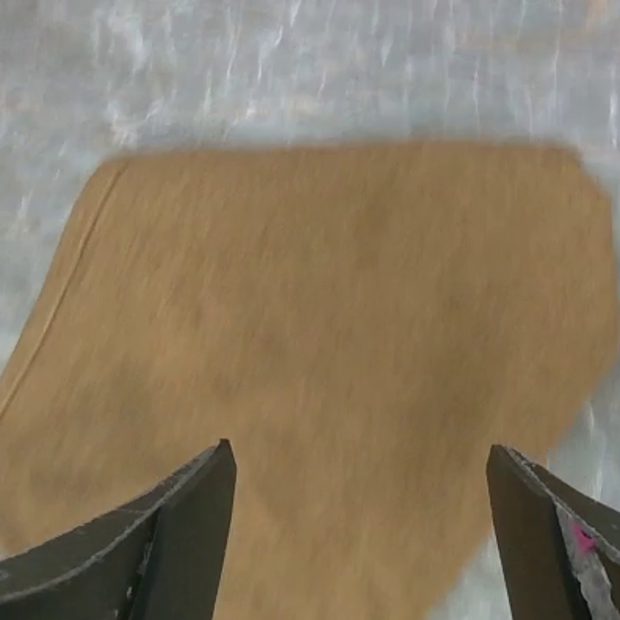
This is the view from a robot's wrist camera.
the brown cloth at (368, 313) horizontal offset from tool tip	right 0.003 m
the brown cloth at (368, 313) forward distance from tips along the tool axis	0.128 m
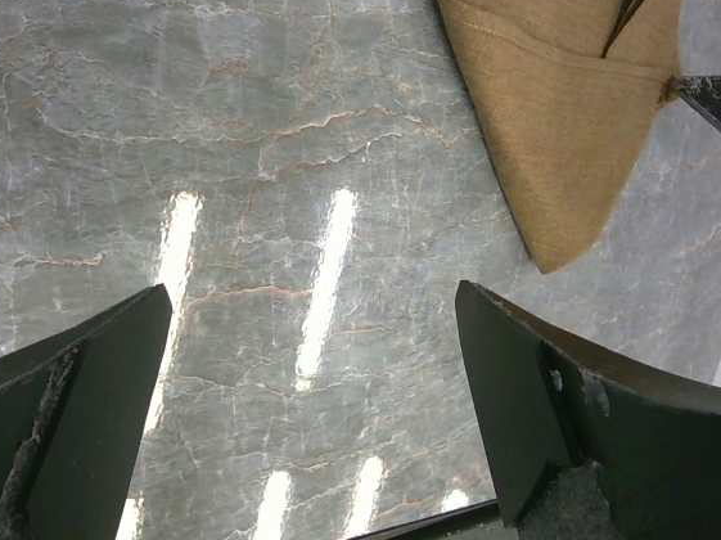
the brown cloth at (562, 12) horizontal offset from tool tip	right 0.181 m
the brown cloth at (562, 12) forward distance from tips along the tool axis	0.274 m
